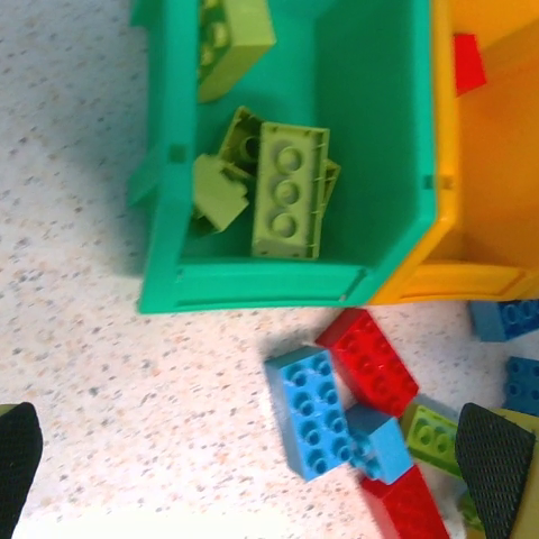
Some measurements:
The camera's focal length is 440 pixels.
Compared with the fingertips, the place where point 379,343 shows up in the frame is higher.
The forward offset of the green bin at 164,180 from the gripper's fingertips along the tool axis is 2.8 inches.
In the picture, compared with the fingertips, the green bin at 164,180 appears higher.
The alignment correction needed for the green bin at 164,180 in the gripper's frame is 1.1 inches left and 1.3 inches up.
